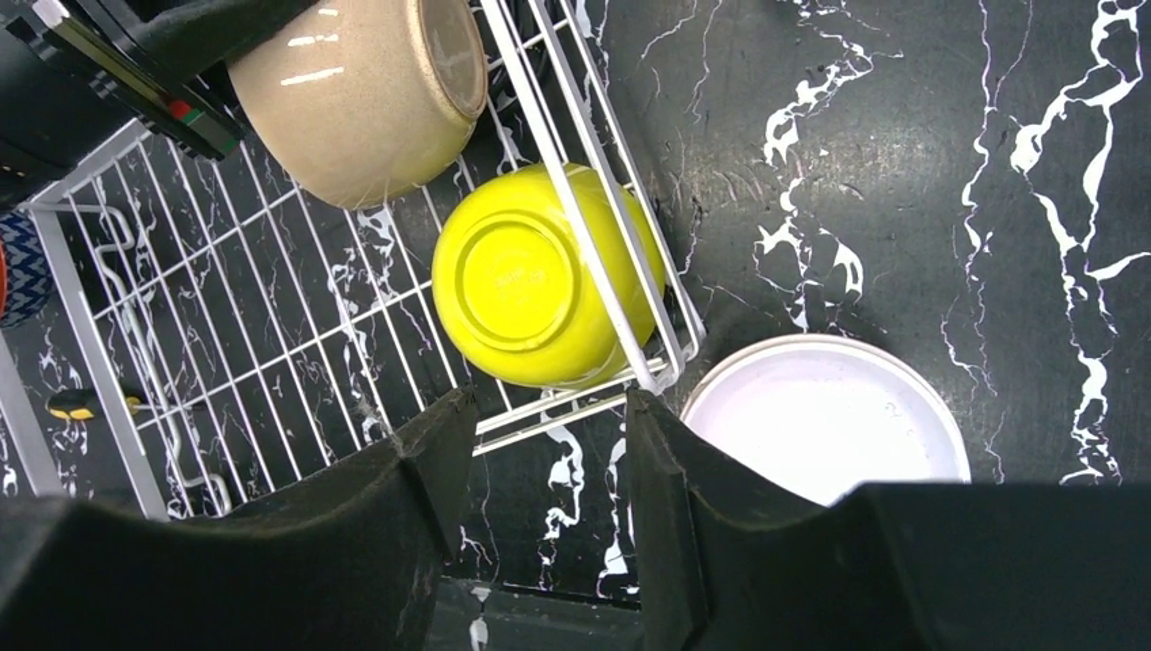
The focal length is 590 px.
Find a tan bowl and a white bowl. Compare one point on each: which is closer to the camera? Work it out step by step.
Tan bowl: at (361, 87), depth ≈ 20.8 cm
White bowl: at (813, 407), depth ≈ 26.0 cm
Compare the depths: 20.8 < 26.0
Closer: tan bowl
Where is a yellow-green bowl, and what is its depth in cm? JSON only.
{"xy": [521, 311], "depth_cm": 25.3}
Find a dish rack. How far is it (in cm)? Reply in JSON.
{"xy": [238, 448], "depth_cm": 44.6}
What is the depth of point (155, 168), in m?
0.437
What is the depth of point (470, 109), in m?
0.244
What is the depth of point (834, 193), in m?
0.290
